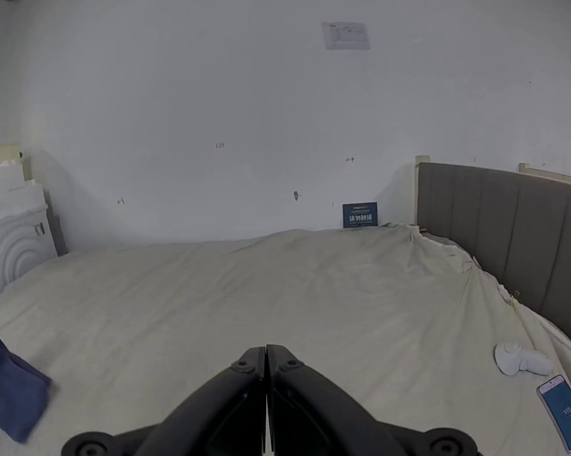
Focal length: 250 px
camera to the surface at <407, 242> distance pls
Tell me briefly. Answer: Approximately 33.8 inches.
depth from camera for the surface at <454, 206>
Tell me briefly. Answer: 29.4 inches, roughly.
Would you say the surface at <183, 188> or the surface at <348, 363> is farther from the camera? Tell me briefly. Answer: The more distant is the surface at <183, 188>.
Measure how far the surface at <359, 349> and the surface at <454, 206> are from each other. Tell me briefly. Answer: 25.0 inches
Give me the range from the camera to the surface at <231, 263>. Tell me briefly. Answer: Depth: 34.0 inches.
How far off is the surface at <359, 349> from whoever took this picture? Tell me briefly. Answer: 16.5 inches.
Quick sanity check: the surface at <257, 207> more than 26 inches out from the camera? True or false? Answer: true
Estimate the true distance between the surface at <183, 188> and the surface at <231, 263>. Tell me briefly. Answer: They're about 22.2 inches apart.
